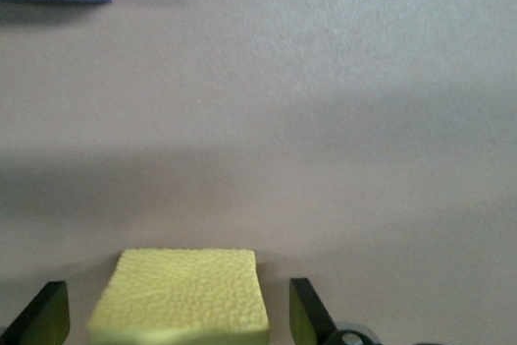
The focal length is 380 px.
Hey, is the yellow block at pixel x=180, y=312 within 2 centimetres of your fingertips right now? Nope
